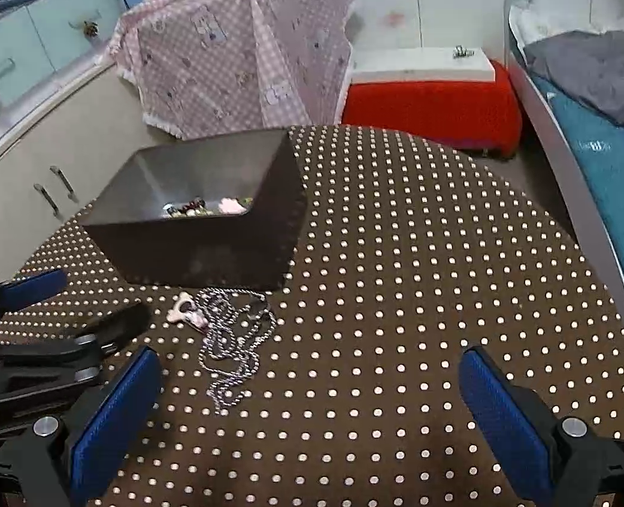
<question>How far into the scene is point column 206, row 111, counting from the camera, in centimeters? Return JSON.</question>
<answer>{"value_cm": 102.5}</answer>
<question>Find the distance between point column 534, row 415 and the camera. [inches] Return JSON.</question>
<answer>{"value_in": 2.8}</answer>
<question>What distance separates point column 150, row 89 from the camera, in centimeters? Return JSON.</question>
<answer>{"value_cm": 98.8}</answer>
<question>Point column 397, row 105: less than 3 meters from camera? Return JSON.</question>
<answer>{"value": true}</answer>
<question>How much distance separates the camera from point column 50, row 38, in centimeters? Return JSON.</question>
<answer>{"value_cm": 71.9}</answer>
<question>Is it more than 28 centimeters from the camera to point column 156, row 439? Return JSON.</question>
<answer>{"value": false}</answer>
